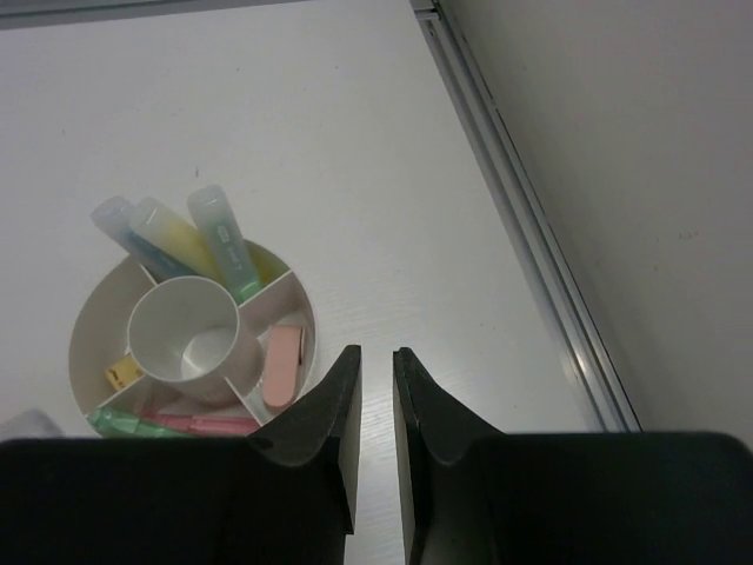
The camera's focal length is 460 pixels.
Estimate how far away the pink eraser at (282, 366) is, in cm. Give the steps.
Actual span ≈ 2.2 cm
Endpoints: (265, 364), (297, 369)
Span in the image = √((297 − 265)² + (369 − 364)²) = 32 px
Depth = focal length × actual span / span in the image = 460 × 2.2 / 32 = 31.6 cm
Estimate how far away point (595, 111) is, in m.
0.389
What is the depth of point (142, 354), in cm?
26.0
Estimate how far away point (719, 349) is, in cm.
32.7
